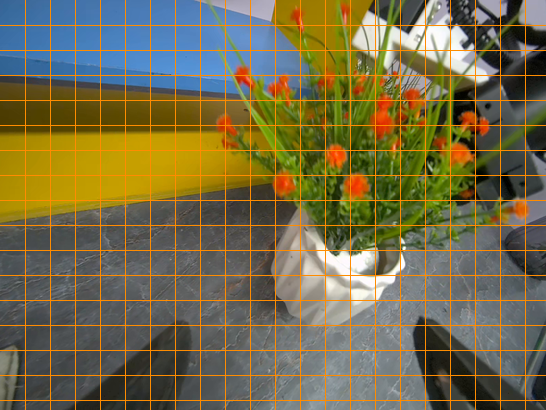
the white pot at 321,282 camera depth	156 mm
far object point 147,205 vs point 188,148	point 188,148
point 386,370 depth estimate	237 mm
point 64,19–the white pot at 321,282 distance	276 mm
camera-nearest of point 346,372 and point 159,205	point 346,372
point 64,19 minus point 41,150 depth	-79 mm
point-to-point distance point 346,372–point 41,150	391 mm
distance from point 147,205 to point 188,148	98 mm
